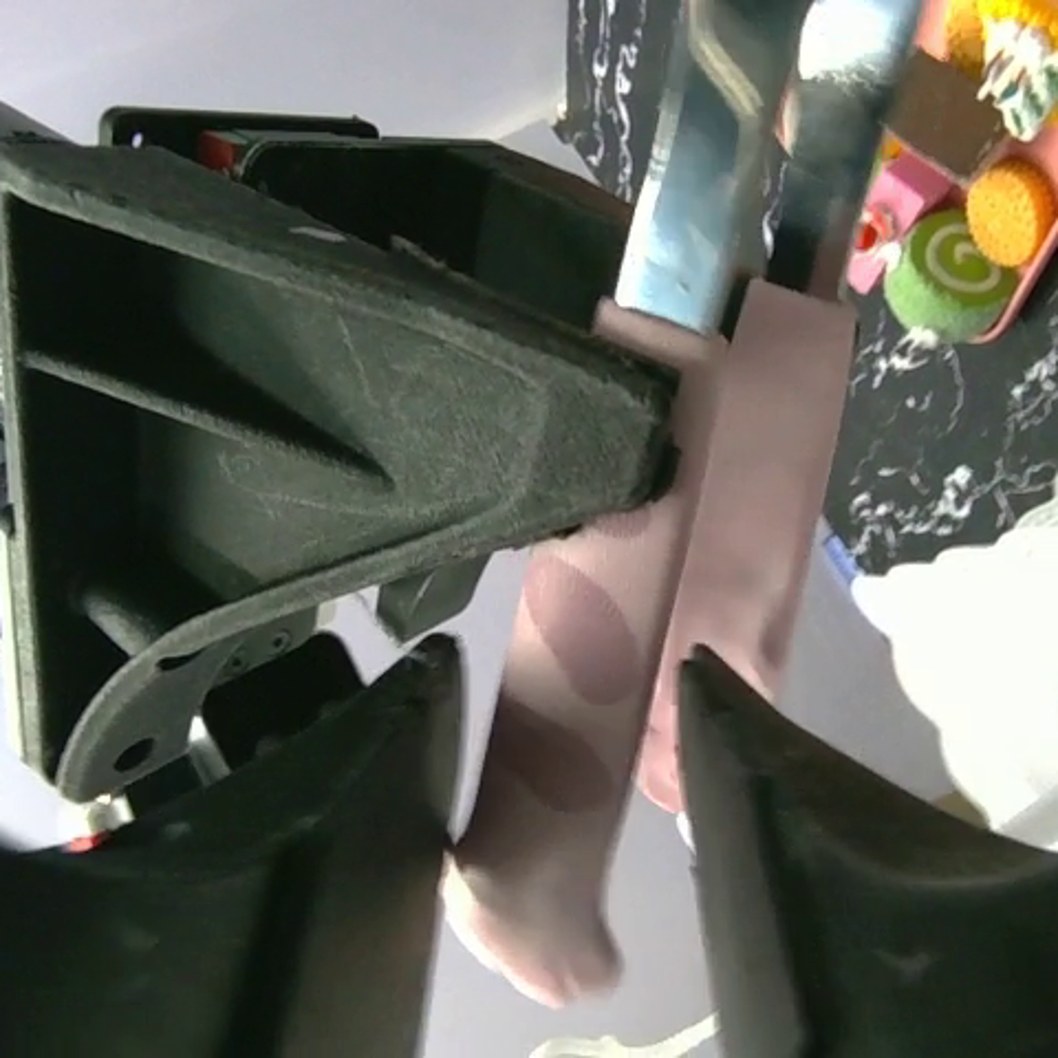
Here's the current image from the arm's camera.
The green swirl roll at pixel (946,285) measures 0.058 metres across.
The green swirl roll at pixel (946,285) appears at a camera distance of 0.453 metres.
